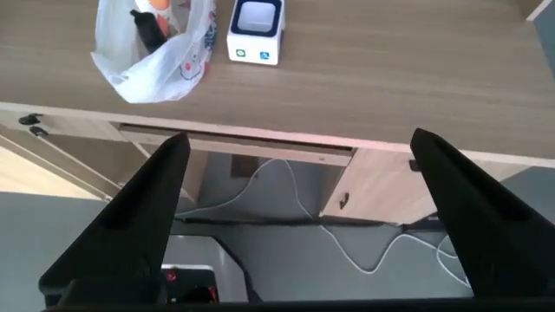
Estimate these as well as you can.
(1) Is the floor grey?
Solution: Yes, it's grey.
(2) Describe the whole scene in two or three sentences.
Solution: The camera looks down at a wooden desk, with a few items resting near its far side and storage fronts below. A pale cable trails across the grey floor underneath. Two dark gripper fingers reach in from the lower left and lower right.
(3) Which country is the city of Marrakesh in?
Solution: Morocco
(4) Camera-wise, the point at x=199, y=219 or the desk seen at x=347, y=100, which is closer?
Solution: the desk seen at x=347, y=100
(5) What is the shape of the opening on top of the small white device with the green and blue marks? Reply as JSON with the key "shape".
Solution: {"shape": "square with rounded corners"}
